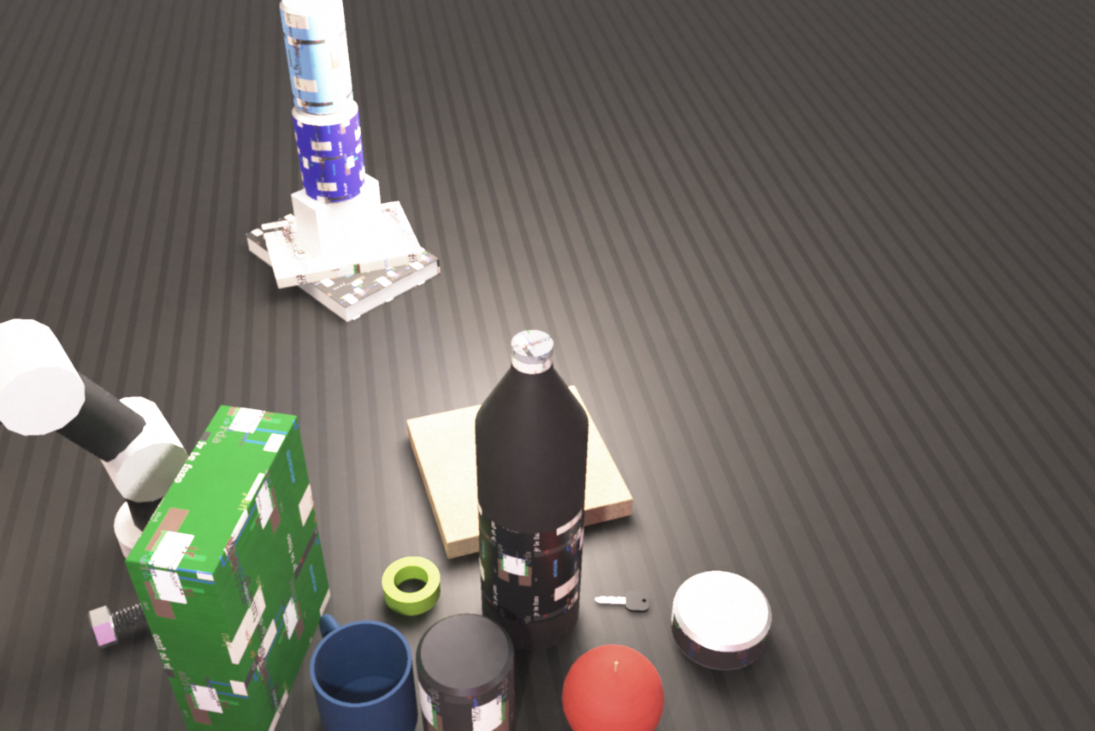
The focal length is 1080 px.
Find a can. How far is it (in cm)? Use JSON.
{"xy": [466, 675], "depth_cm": 79.6}
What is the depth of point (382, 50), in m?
1.866
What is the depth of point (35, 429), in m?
0.841
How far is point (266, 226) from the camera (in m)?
1.374
